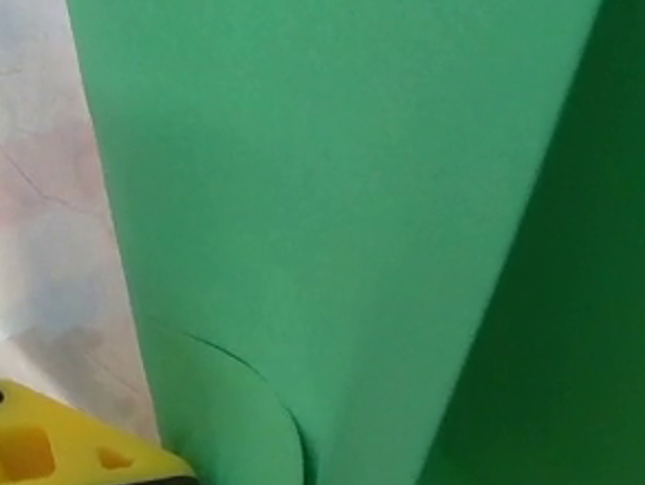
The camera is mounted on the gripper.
Question: Quick one: how much further out is point (42,142) than point (584,133) (centimetres)?
Answer: It's 7.8 centimetres deeper.

Question: Tell me how far into the scene point (188,5) sits, measured from the camera. Use centimetres.
Answer: About 10.4 centimetres.

Question: Which is nearer to the camera, would you say: point (31,89) or point (461,386)?
Answer: Point (461,386), by the look of it.

Question: Estimate how far from the lens point (320,71) is. Use centimetres.
Answer: The camera is 9.0 centimetres from point (320,71).

Question: Find the distance between point (62,71) and the camera. Use centimetres.
Answer: Estimated at 13.6 centimetres.

